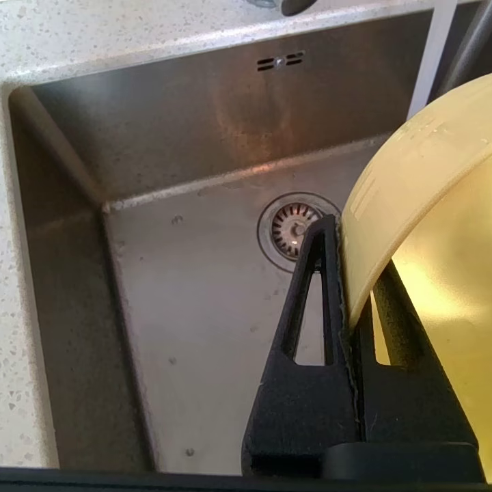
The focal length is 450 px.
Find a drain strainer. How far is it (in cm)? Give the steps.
Position in the image: (295, 209)
Edge pixels: (265, 255), (315, 195)
Apparent size = √((315 - 265)² + (255 - 195)²) = 78 px
Actual size ≈ 10.5 cm
Distance = focal length × actual size / apparent size = 450 × 10.5 / 78 = 60.6 cm
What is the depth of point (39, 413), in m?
0.277
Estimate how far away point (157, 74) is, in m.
0.411
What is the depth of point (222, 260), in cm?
54.3
